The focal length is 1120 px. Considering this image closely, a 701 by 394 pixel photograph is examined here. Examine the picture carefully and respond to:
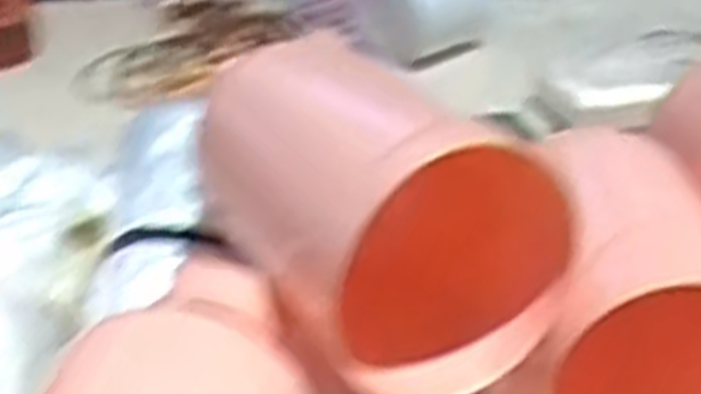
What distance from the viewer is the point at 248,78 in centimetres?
61.5

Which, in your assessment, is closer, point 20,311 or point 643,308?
point 643,308

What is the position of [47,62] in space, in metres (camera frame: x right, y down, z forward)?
(-0.284, -0.126, 1.053)

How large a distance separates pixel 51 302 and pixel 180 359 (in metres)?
0.205

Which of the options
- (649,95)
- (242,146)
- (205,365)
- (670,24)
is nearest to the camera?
(205,365)

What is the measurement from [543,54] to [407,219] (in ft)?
2.649

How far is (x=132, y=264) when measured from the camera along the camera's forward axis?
66.8cm

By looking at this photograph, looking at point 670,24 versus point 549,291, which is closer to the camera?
point 549,291

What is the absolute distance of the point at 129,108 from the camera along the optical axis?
3.316 ft

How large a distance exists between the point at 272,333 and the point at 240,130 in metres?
0.140

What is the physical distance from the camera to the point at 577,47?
1.295 m

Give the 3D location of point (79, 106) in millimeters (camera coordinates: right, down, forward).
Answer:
(-245, -82, 1019)

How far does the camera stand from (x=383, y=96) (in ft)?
1.801

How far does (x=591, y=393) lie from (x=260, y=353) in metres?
0.203

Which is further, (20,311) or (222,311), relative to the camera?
(20,311)

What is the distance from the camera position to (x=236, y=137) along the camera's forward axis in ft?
1.986

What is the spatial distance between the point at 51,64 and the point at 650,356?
0.682 metres

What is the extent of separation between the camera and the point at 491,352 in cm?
53.1

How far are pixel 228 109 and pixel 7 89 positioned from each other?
48.6 centimetres

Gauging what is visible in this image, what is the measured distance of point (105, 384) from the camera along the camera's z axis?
18.75 inches

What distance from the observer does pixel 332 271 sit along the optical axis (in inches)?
19.53

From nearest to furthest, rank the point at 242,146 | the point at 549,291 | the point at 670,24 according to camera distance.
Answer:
the point at 549,291
the point at 242,146
the point at 670,24

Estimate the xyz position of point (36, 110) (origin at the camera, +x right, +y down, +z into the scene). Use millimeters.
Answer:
(-285, -78, 1020)
